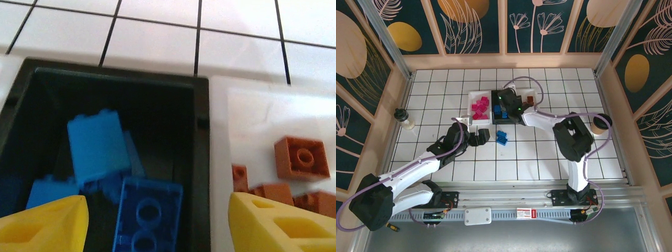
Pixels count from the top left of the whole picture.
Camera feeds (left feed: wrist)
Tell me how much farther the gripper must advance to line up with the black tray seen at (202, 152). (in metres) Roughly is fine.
About 0.04 m
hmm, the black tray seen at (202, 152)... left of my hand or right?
Right
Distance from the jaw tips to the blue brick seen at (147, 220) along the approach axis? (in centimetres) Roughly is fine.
About 2 cm
